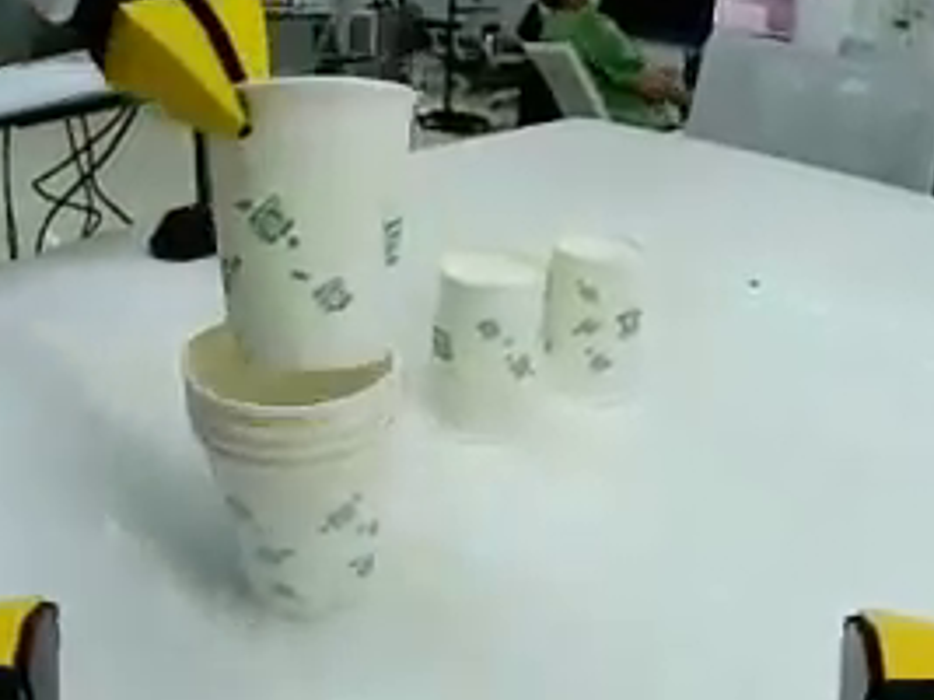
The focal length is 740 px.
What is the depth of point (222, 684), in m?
0.22
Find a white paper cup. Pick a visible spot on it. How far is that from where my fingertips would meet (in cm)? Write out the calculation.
Where the fingertips would meet: at (505, 565), depth ≈ 12.8 cm
White paper cup: at (592, 306), depth ≈ 40.1 cm
Ahead = object depth − fingertip depth = 40.1 − 12.8 = 27.3 cm
Right of the fingertips ≈ 7.1 cm
Down from the fingertips ≈ -3.3 cm
Straight-line distance = √(ahead² + right² + down²) = √(27.3² + 7.1² + (-3.3)²) = 28.4 cm
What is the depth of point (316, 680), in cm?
23.0
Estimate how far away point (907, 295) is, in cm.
58.7
